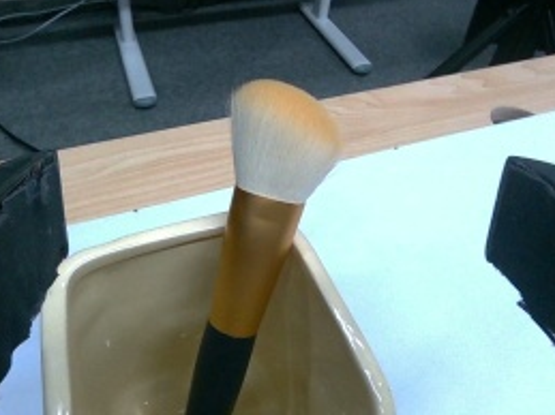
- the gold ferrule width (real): 0.7 inches
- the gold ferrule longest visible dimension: 1.7 inches
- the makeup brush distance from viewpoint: 5.1 inches
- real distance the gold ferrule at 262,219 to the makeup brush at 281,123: 1.2 inches
